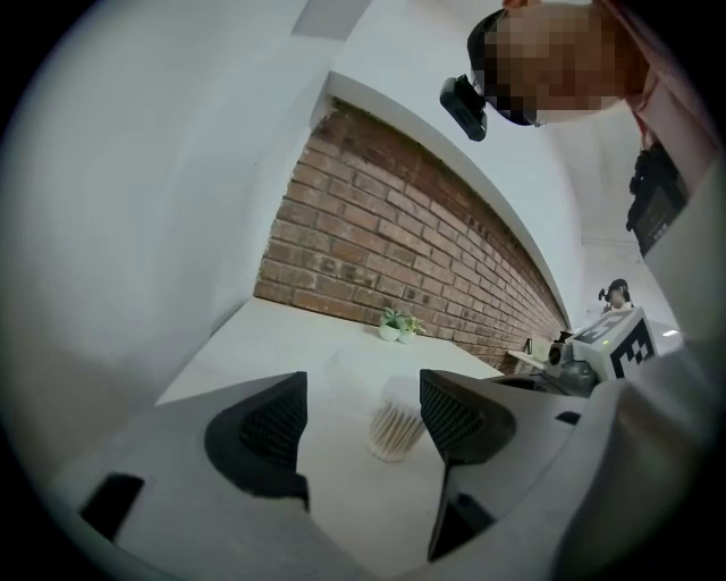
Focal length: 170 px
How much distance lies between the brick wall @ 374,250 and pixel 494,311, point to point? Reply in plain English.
About 0.848 m.
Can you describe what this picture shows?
A fisheye view from a gripper shows its two dark jaws over a white table with a bundle of thin pale sticks and small potted plants, with a brick wall behind and a person wearing headgear leaning in at the upper right.
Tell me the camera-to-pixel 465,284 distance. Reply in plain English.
0.729 m.
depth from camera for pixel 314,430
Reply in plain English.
About 0.145 m from the camera.
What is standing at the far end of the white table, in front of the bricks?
Small potted green plants
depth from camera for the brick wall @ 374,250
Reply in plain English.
Its depth is about 0.545 m.
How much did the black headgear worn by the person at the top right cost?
The photo doesn't show what the headgear cost, so I can't tell.
